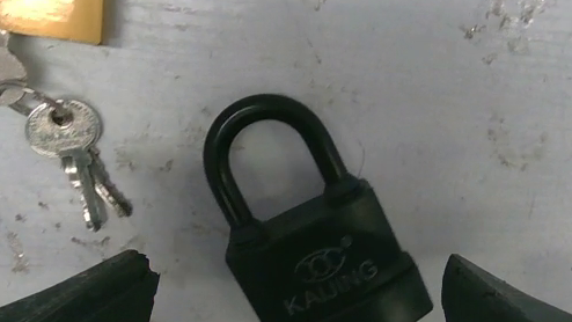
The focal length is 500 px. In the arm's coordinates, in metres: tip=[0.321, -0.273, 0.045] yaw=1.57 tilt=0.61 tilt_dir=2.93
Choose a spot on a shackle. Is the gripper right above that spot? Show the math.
Shackle: pixel (266, 105)
Where the gripper would land: (290, 253)
Offset right in the picture: about -0.006 m
Offset up in the picture: about 0.043 m
Picture right, in the arm's axes = (cos(yaw), sin(yaw)) = (cos(1.57), sin(1.57)) = (0.001, 1.000)
Picture up, in the arm's axes = (-sin(yaw), cos(yaw)) = (-1.000, 0.001)
Move = offset right * picture right + offset up * picture up = -0.006 * (0.001, 1.000) + 0.043 * (-1.000, 0.001) = (-0.043, -0.006) m
New position = tip + move = (0.321, -0.273) + (-0.043, -0.006) = (0.278, -0.279) m
Length of the move = sqrt((-0.043)^2 + (-0.006)^2) = 0.043 m
Lined up (within 0.02 m)? 0.043 >= 0.02, so no
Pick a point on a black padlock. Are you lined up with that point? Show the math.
Black padlock: pixel (324, 270)
Where the gripper would land: (290, 253)
Offset right in the picture: about 0.010 m
Offset up in the picture: about -0.006 m
Picture right, in the arm's axes = (cos(yaw), sin(yaw)) = (cos(1.57), sin(1.57)) = (0.001, 1.000)
Picture up, in the arm's axes = (-sin(yaw), cos(yaw)) = (-1.000, 0.001)
Move = offset right * picture right + offset up * picture up = 0.010 * (0.001, 1.000) + (-0.006) * (-1.000, 0.001) = (0.006, 0.010) m
New position = tip + move = (0.321, -0.273) + (0.006, 0.010) = (0.327, -0.263) m
Length of the move = sqrt(0.006^2 + 0.010^2) = 0.012 m
Lined up (within 0.02 m)? 0.012 < 0.02, so yes
